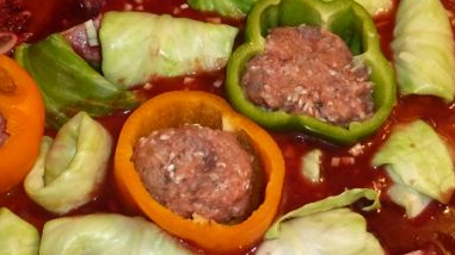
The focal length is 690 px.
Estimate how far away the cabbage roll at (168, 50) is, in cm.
41.0
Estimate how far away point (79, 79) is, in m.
0.389
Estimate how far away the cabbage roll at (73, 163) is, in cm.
37.7
